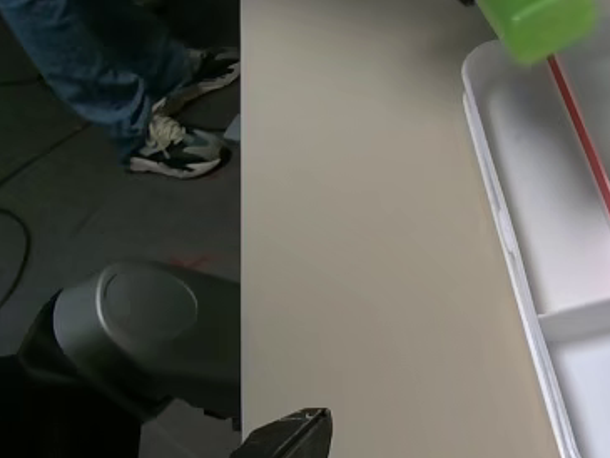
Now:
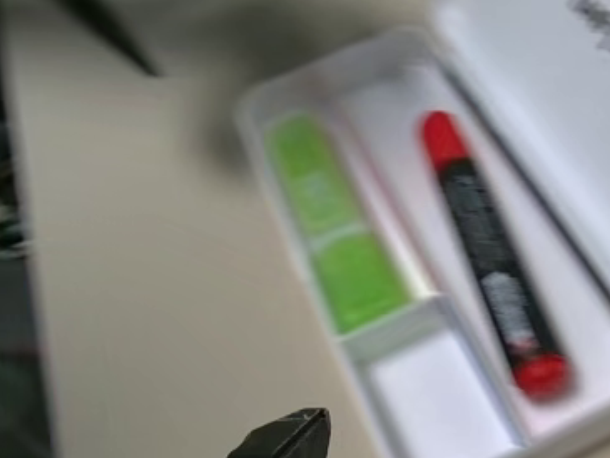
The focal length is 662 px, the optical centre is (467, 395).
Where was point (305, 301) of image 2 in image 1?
[499, 271]
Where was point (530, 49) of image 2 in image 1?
out of view
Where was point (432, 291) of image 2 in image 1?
out of view
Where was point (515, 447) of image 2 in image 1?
out of view
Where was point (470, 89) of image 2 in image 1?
out of view
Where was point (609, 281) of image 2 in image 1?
out of view
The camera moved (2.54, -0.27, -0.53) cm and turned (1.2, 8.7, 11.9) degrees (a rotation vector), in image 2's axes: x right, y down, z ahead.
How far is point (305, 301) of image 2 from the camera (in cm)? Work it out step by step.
In image 1: (499, 271)
Lens distortion: small
Corrected for the turn = (499, 271) rotated by (-1.2, -8.7, -11.9) degrees = (374, 291)
Parallax in x = 374 − 305 = 69 px
Pixels from centre = 374 − 467 = -93 px
Depth = (focal length × move right − pixels from centre × move ahead) / parallax = (662 × 2.54 − (-93) × (-0.53)) / 69 = (1681.48 − 49.29) / 69 = 1632.19 / 69 = 23.7 cm
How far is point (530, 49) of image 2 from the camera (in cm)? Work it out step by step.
In image 1: out of view, so can't triangulate
Depth ≈ 23.2 cm
